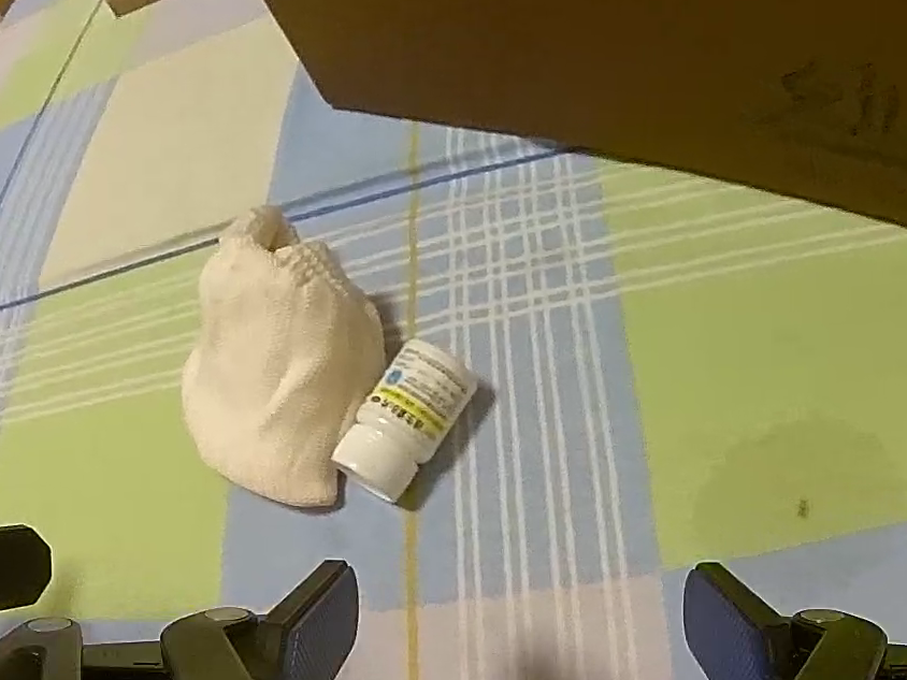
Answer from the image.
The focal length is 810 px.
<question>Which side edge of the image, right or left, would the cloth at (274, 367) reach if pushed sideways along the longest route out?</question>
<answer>right</answer>
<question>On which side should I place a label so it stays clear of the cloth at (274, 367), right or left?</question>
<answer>right</answer>
